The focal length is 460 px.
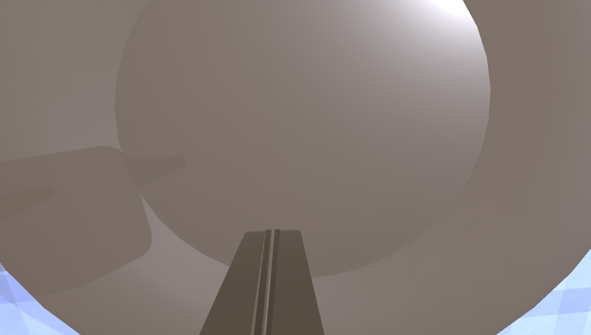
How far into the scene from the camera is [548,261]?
0.189 m

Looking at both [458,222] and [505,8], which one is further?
[458,222]

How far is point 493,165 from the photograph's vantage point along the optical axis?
184 mm

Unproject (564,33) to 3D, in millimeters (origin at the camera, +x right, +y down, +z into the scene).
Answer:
(92, -46, 157)

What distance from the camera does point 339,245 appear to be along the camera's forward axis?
199 millimetres

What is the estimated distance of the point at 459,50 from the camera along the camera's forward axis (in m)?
0.166

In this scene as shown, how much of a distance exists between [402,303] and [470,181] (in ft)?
0.205

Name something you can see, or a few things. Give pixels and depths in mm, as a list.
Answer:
- plate [305,135]: 176 mm

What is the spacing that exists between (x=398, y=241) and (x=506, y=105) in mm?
71

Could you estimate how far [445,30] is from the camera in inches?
6.38

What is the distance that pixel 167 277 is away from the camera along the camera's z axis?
0.637 ft

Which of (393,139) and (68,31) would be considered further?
(393,139)

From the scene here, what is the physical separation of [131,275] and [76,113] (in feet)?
0.229

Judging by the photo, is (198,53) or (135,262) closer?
(198,53)

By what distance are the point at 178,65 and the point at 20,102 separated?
54 millimetres

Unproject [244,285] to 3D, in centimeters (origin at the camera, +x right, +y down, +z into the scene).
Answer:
(-1.0, 2.4, 9.4)

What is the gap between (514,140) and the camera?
0.178 m

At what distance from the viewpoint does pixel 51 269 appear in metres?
0.177
